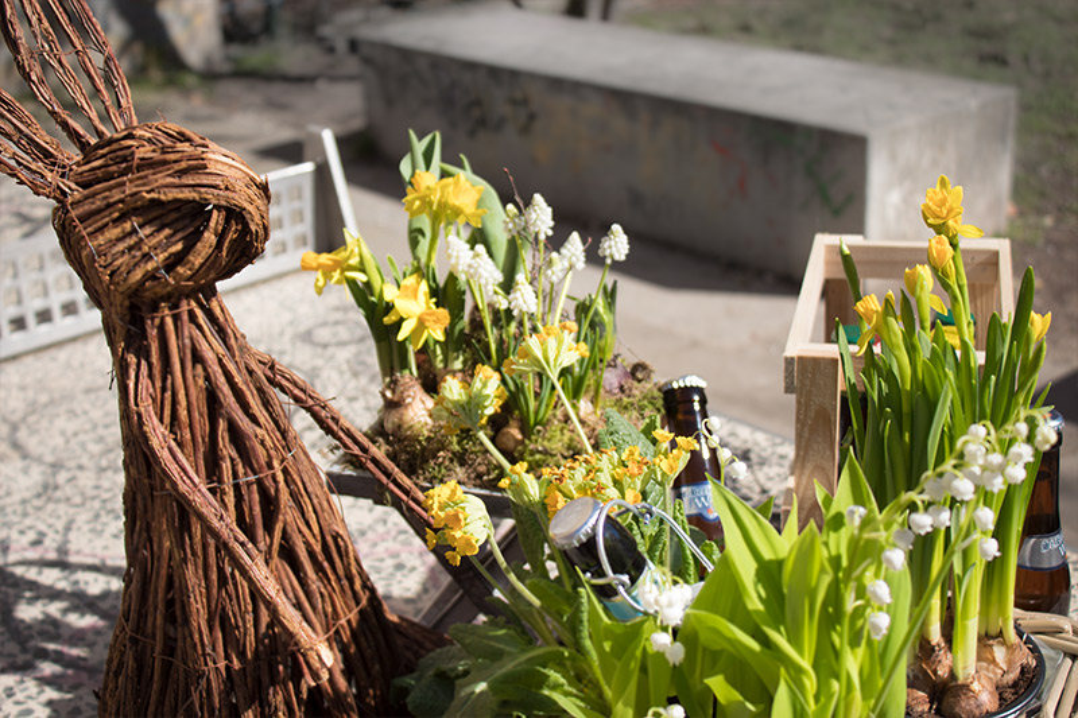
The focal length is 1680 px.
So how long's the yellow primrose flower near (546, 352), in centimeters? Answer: 7.6 centimeters
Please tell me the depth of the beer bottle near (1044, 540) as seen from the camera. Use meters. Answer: 1.497 meters
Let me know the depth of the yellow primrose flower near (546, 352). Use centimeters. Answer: 149.1 centimeters
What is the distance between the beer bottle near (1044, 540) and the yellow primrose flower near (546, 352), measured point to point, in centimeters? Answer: 47.4 centimeters
